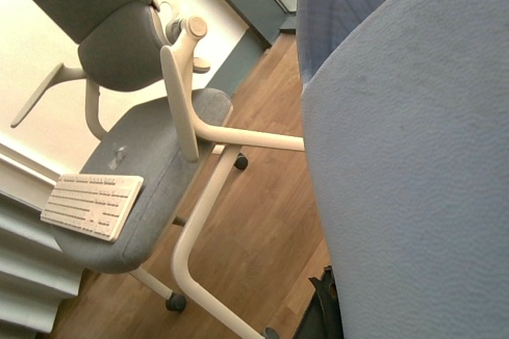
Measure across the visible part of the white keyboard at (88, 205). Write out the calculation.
Physical size ≈ 12.3 cm
Edges: (80, 232), (99, 175)
Size in the image = sqrt((99 - 80)^2 + (232 - 175)^2) = 60 px
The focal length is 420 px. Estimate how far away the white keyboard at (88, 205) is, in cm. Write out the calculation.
Distance from the camera = focal length * physical size / size in the image = 420 * 12.3 / 60 = 86.1 cm
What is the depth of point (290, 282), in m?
1.046
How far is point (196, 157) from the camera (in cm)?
78.1
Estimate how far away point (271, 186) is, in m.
1.321
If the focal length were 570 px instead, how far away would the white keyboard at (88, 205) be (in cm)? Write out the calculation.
Distance from the camera = focal length * physical size / size in the image = 570 * 12.3 / 60 = 116.8 cm
